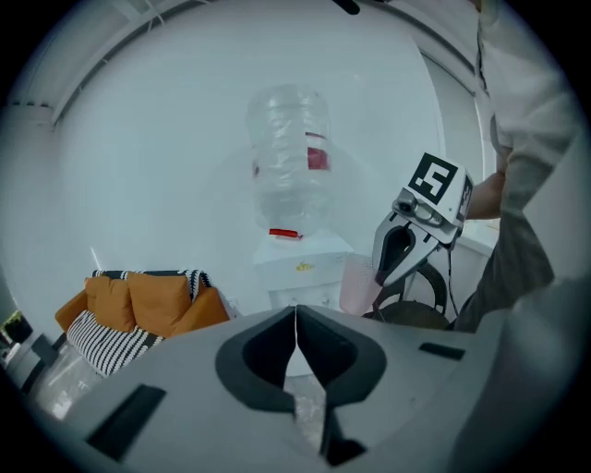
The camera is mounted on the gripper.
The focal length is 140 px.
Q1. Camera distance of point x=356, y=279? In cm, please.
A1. About 21.6 centimetres from the camera.

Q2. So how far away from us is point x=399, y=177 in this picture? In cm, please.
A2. 65.4 centimetres or so.

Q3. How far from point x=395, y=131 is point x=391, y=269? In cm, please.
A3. Approximately 86.1 centimetres.

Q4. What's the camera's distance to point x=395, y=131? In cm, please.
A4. Its depth is about 57.0 centimetres.

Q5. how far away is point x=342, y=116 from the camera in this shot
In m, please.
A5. Close to 0.541 metres.

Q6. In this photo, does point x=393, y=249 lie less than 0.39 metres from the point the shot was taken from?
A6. Yes

